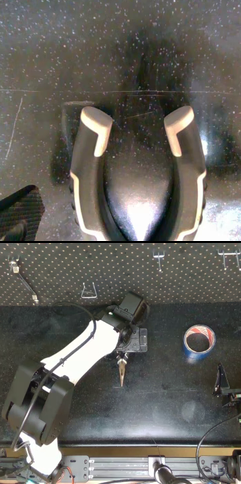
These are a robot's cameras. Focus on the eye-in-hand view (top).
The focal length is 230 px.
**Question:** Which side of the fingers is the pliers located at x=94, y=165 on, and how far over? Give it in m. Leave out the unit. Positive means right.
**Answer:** -0.020

